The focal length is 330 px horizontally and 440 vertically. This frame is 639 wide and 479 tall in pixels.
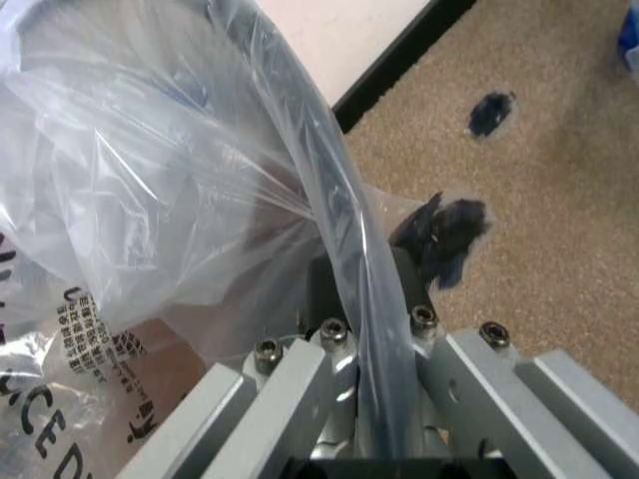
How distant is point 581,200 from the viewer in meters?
0.348

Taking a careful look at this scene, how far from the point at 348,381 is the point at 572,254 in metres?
0.362

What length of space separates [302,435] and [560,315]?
14.40 inches

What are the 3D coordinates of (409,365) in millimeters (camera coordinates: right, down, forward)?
(26, 26, 90)

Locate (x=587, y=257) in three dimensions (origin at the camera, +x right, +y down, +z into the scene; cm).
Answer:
(28.2, 1.2, 33.2)

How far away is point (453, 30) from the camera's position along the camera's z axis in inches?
18.93

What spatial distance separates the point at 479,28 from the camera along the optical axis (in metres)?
0.461

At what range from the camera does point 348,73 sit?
1.570ft

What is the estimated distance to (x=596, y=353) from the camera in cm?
30.8

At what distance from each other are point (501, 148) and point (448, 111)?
8.5 centimetres

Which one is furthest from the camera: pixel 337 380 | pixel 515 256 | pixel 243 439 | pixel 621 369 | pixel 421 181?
pixel 421 181

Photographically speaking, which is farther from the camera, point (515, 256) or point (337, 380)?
point (515, 256)

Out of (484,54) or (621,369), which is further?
(484,54)

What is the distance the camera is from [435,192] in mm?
436

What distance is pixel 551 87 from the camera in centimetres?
39.4

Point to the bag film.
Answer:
[150, 200]

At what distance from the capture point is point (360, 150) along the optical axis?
20.28 inches

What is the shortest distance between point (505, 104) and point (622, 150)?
0.415ft
